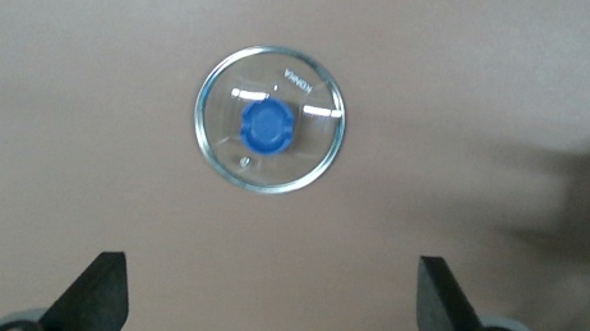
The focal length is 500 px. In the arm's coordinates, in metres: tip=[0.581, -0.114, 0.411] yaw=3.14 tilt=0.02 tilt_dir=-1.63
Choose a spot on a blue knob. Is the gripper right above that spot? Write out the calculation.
Blue knob: pixel (267, 129)
Spot straight below the gripper: (295, 126)
Offset right in the image ~ -0.029 m
Offset up in the image ~ 0.003 m
Image right, in the arm's axes = (cos(yaw), sin(yaw)) = (cos(3.14), sin(3.14)) = (-1.000, 0.002)
Image up, in the arm's axes = (-sin(yaw), cos(yaw)) = (-0.002, -1.000)
Move = offset right * image right + offset up * image up = -0.029 * (-1.000, 0.002) + 0.003 * (-0.002, -1.000) = (0.029, -0.003) m
Target = tip + move = (0.581, -0.114) + (0.029, -0.003) = (0.610, -0.117) m
Distance to move = sqrt(0.029**2 + (-0.003)**2) = 0.029 m
Lined up (within 0.02 m)? 0.029 >= 0.02, so no
